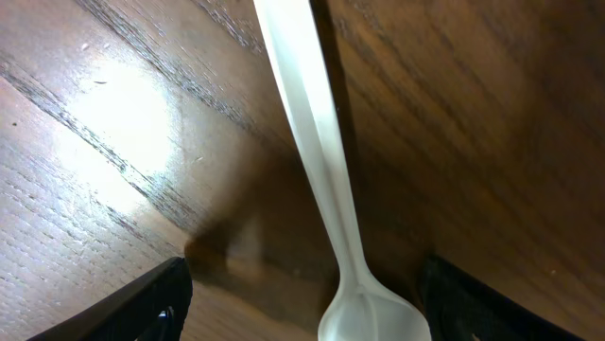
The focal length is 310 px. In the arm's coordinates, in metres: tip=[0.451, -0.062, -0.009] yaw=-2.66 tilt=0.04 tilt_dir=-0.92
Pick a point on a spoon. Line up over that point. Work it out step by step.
Spoon: at (369, 314)
Spot straight below the gripper: (299, 270)
Error right in the image ≈ 0.023 m
Error up in the image ≈ -0.015 m
Image right, in the arm's axes = (cos(yaw), sin(yaw)) = (cos(-2.66), sin(-2.66)) = (-0.886, -0.463)
Image up, in the arm's axes = (-sin(yaw), cos(yaw)) = (0.463, -0.886)
Move = error right × image right + error up × image up = 0.023 × (-0.886, -0.463) + (-0.015) × (0.463, -0.886) = (-0.027, 0.003) m
New position = tip + move = (0.451, -0.062) + (-0.027, 0.003) = (0.424, -0.059) m
Distance to move = √((-0.027)² + 0.003²) = 0.027 m
Lined up to begin with (within 0.02 m)? 0.027 ≥ 0.02, so no
